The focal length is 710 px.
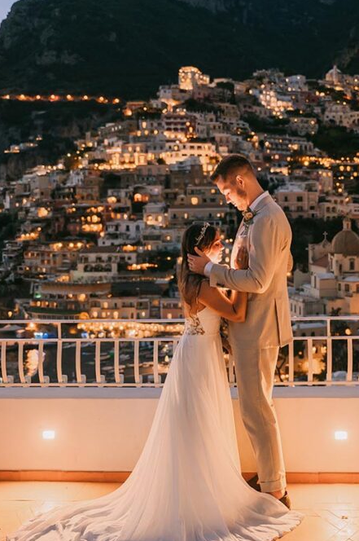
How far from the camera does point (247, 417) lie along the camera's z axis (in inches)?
125

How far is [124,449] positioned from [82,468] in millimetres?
255

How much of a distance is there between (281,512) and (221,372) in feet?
2.22

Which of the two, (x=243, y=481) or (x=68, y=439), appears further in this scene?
(x=68, y=439)

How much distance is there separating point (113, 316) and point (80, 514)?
157 feet

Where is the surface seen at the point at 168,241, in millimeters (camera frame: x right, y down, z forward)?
(-891, -2461, 60641)

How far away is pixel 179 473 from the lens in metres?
2.93

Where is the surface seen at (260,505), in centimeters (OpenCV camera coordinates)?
(36, 105, 313)

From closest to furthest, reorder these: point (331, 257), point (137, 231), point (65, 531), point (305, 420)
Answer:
point (65, 531), point (305, 420), point (331, 257), point (137, 231)

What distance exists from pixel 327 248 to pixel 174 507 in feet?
170

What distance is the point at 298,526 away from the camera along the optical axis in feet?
10.1

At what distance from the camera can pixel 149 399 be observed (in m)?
3.77

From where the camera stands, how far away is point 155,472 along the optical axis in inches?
118

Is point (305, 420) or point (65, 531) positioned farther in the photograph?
point (305, 420)

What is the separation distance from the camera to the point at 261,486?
3235 mm

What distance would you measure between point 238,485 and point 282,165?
244ft

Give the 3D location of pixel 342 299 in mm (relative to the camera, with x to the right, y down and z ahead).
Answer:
(9629, 1707, 41590)

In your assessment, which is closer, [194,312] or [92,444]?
[194,312]

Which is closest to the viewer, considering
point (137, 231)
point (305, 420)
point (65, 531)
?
point (65, 531)

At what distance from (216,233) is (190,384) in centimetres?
66

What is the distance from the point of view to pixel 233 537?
2869 millimetres

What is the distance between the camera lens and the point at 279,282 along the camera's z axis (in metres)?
3.13

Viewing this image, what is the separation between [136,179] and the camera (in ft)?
252
